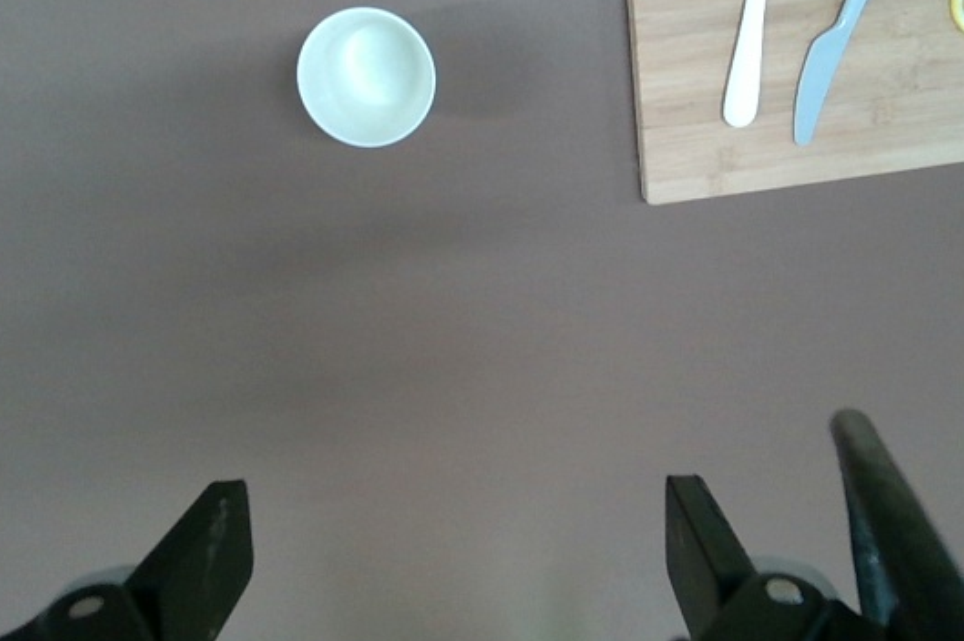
Operator: Which way is the wooden cutting board at pixel (680, 10) from the fingertips, left or right, and how far?
1. 0.127m to the left 2. 0.127m to the right
Robot: 2
Operator: How far must you still advance to be level with the wooden cutting board at pixel (680, 10)?
1. 1.848m 2. 1.013m 3. 0.305m 4. 0.556m
Robot: 3
Operator: Where does the wooden cutting board at pixel (680, 10) lie vertically with respect to the gripper's line of approach, according to the wrist camera?
1. 0.166m down 2. 0.166m up
Robot: 2
